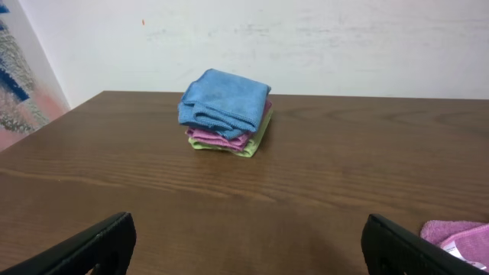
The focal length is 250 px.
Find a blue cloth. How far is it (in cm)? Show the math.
Position in the image: (221, 105)
Endpoints: (185, 92), (262, 116)
Apparent size = sqrt((262 - 185)**2 + (116 - 92)**2) = 81 px
Real size ~ 12.8 cm
Distance = focal length * real size / apparent size = 250 * 12.8 / 81 = 39.5 cm
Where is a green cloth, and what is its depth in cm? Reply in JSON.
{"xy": [199, 145], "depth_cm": 42.6}
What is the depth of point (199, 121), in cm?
36.3
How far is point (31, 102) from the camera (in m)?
0.712
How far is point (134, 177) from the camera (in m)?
0.377
